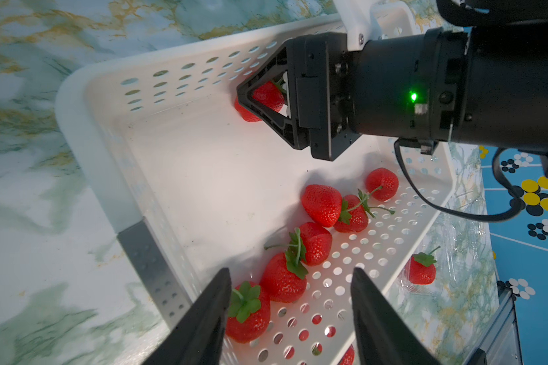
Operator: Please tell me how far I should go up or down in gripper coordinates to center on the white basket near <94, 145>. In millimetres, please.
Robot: up: 49
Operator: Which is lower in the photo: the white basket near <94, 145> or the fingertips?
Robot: the fingertips
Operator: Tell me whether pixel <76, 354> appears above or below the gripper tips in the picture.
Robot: below
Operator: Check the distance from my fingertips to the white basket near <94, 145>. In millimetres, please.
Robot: 97
